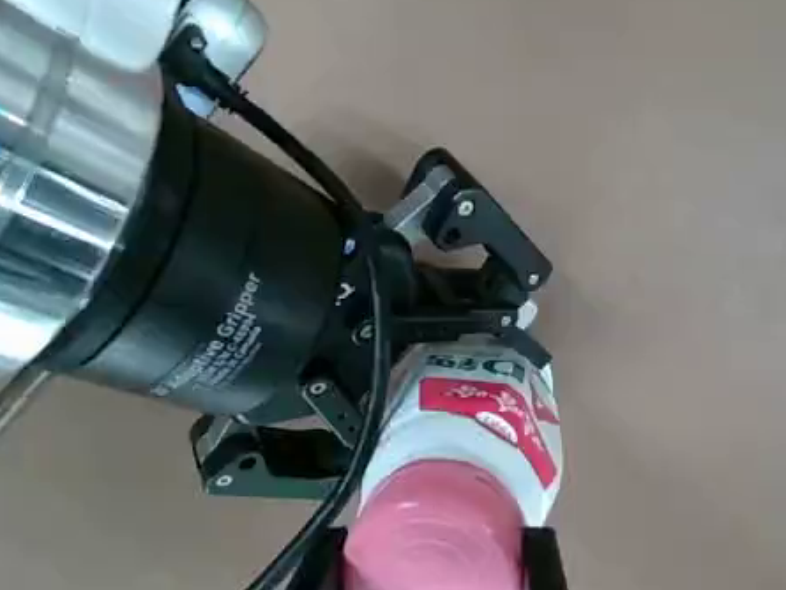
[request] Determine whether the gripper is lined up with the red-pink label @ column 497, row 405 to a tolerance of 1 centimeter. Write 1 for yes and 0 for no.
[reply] 0
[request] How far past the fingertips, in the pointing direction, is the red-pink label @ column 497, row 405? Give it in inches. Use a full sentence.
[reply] Ignoring sideways offset, the red-pink label @ column 497, row 405 is ahead of the fingertips along the gripper's axis by 1.7 inches.
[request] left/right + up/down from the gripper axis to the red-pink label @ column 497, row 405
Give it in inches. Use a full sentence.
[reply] The sideways and vertical offset from the gripper's axis to the red-pink label @ column 497, row 405 is 0.5 inches right and 1.0 inches up.
